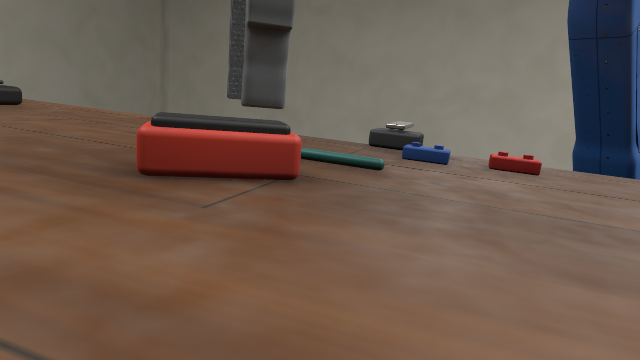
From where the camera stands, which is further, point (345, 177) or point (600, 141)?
point (600, 141)

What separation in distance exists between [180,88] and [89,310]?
5395 mm

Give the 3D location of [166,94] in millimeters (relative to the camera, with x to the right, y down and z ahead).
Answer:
(-1929, -1074, 5221)

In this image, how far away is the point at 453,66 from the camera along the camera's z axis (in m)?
4.019

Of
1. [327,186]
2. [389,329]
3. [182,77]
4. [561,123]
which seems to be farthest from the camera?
[182,77]

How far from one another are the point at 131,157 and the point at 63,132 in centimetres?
18.2

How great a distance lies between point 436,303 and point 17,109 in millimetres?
816

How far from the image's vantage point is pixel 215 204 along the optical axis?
0.266m

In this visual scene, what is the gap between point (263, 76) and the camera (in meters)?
0.234

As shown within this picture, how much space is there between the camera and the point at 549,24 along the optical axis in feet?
12.113

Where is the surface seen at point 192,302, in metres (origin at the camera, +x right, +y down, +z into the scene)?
(-0.045, 0.043, 0.146)

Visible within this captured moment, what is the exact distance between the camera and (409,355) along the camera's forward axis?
127mm

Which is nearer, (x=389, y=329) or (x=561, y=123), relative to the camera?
(x=389, y=329)

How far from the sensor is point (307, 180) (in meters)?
0.365

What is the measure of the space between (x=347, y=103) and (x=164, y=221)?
4313 millimetres

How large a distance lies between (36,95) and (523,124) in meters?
4.459

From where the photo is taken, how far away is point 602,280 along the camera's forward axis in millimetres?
201

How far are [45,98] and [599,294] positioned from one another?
4557mm

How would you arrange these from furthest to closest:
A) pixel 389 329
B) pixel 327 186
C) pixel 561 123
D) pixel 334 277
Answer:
pixel 561 123
pixel 327 186
pixel 334 277
pixel 389 329

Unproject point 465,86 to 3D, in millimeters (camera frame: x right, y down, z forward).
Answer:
(1405, -903, 4011)

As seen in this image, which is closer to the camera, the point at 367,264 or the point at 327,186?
the point at 367,264

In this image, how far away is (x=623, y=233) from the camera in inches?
11.37

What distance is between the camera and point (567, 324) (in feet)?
0.508
